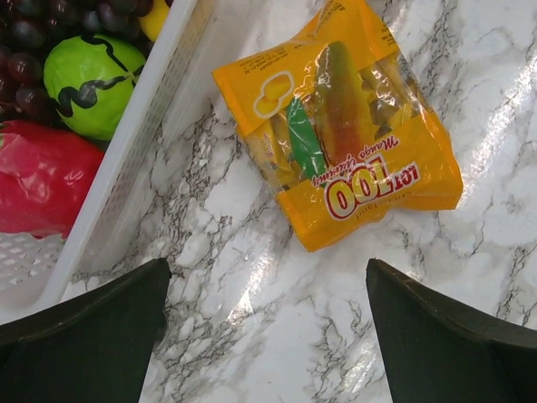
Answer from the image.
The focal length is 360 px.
The red fruit seen at 34,177 would fall on which page of a book spread, right or left, if the image is printed as-is?
Left.

In the camera's view, shifting the gripper which way, right or left, would narrow the sideways gap to the red fruit seen at 34,177?
Left.

To set a cup down as far from the green fruit seen at 92,82 as possible, which side of the image should it go on, right or left?
Right.

